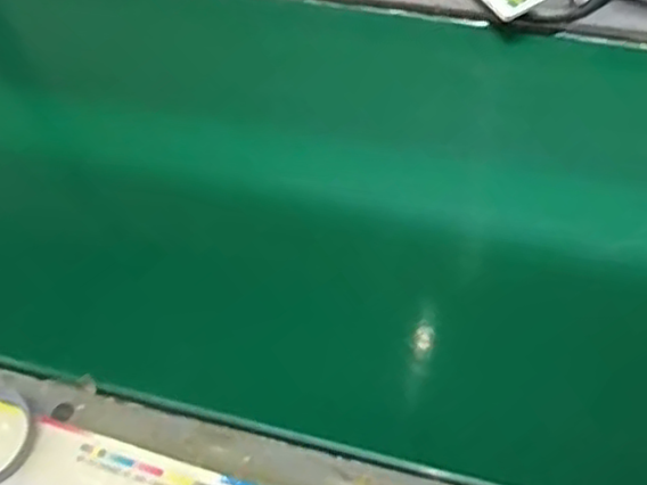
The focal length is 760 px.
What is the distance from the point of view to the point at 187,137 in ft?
2.508

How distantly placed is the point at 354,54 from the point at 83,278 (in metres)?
0.348

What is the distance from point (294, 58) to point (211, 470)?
41.4 cm

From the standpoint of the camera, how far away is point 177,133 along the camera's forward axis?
2.507 feet

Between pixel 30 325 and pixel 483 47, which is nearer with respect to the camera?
pixel 483 47

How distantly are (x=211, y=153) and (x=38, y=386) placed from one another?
0.332m

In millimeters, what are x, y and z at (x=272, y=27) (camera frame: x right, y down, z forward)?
(-47, -202, 718)

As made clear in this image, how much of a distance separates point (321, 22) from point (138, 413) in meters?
0.399

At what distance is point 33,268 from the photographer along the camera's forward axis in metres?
0.774

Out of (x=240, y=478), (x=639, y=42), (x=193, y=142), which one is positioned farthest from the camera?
(x=193, y=142)

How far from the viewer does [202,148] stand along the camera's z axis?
766 millimetres

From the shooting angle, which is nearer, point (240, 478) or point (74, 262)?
point (240, 478)

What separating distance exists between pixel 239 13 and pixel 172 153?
153mm

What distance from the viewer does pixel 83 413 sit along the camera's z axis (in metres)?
0.479

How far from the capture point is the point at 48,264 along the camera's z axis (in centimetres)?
77.6

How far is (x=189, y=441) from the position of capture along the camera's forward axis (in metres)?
0.461

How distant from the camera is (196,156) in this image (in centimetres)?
76.8

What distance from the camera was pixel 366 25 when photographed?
690mm

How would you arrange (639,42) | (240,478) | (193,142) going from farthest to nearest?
(193,142) > (639,42) > (240,478)

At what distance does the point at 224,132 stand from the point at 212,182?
5.2cm

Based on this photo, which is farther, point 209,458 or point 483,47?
point 483,47

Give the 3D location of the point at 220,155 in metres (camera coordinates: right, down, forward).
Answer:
(-0.101, -0.087, 0.763)

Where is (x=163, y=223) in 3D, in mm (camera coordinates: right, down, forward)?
(-160, -19, 778)
